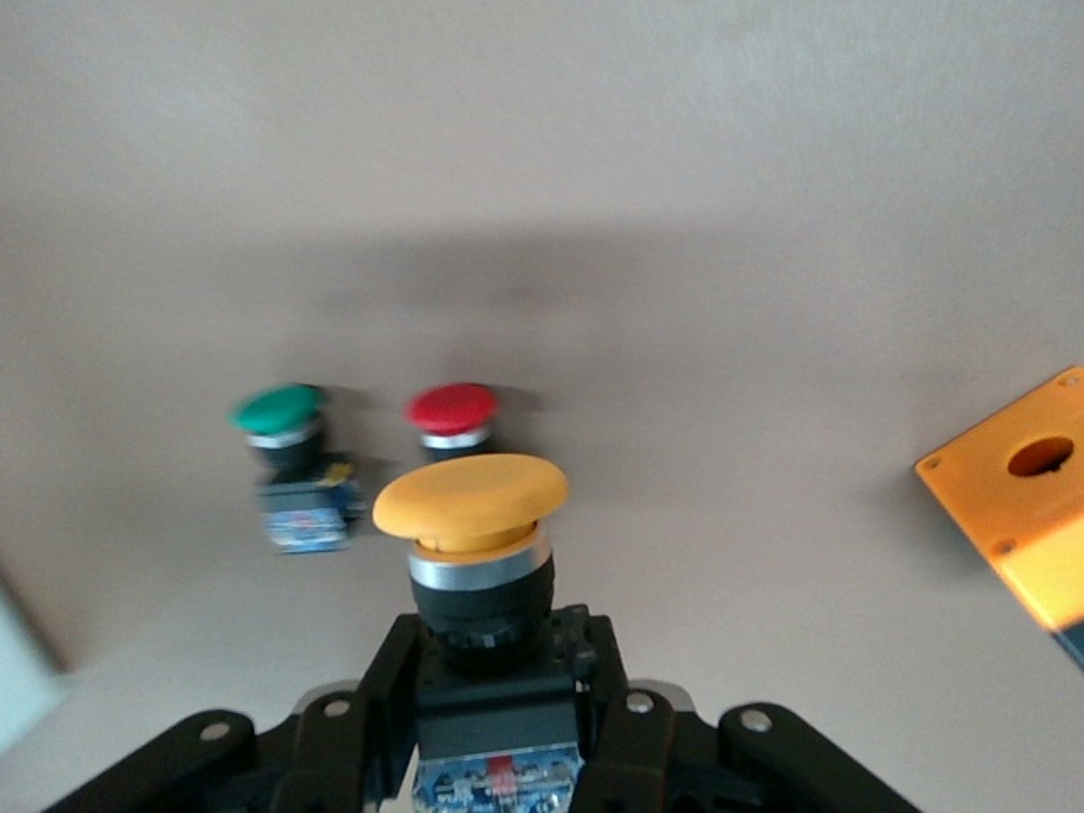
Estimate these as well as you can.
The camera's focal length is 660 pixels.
**Question:** Imagine someone sliding the yellow button at pixel column 476, row 503 over to the green button at pixel column 276, row 410. Right or left, in the image?
(A) left
(B) right
**Answer:** A

**Question:** Relative position in the image: is the red button at pixel column 453, row 407 right or left of the green button at pixel column 276, row 410?
(A) right
(B) left
**Answer:** A

**Question:** quick depth q: does the red button at pixel column 453, row 407 need to go farther from the cam or closer to the cam to get to the yellow button at pixel column 476, row 503?
(A) farther
(B) closer
**Answer:** B

**Question:** Which way does the yellow button at pixel column 476, row 503 need to move relative to the camera to reach the green button at pixel column 276, row 410, farther or closer?
(A) farther
(B) closer
**Answer:** A

